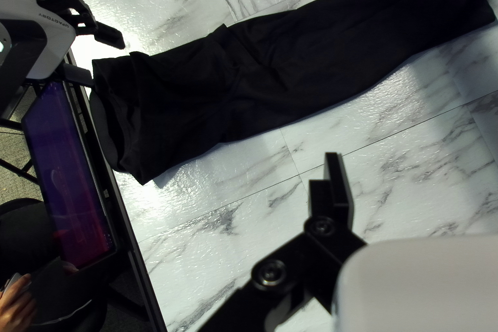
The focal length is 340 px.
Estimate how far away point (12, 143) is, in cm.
150.8
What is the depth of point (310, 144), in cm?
58.5
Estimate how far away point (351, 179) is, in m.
0.572
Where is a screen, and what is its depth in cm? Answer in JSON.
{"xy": [68, 178], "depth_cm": 63.8}
